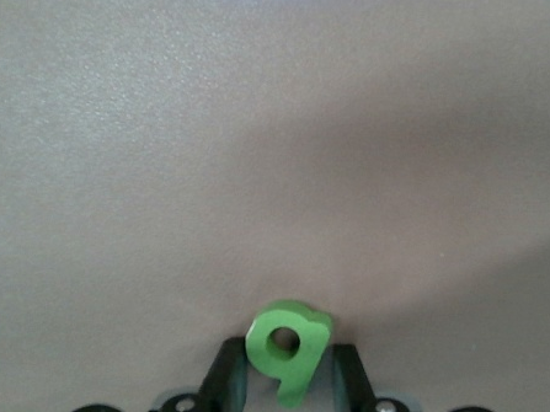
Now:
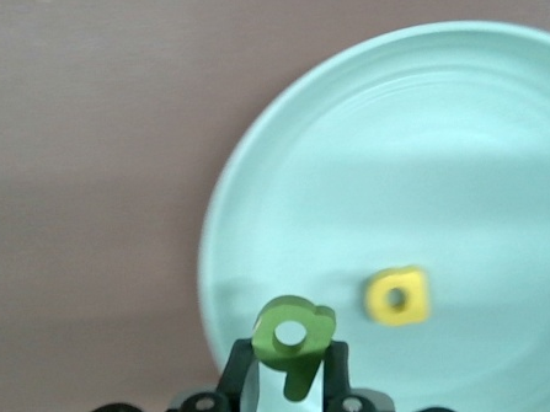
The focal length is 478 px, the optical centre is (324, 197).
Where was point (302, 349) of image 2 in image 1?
moved
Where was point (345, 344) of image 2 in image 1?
on the gripper
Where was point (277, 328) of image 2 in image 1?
moved
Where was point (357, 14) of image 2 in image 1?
out of view
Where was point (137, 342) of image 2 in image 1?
out of view
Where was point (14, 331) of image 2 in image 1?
[458, 89]
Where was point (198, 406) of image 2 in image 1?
on the gripper
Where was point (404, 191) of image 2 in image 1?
out of view
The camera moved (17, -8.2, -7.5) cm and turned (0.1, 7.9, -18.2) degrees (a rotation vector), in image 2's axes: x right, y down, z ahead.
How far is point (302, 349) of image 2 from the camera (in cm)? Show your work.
In image 1: it moved, so can't triangulate
Depth ≈ 14.9 cm
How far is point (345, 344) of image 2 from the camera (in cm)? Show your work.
In image 1: it moves with the camera, so can't triangulate
Depth ≈ 15.7 cm
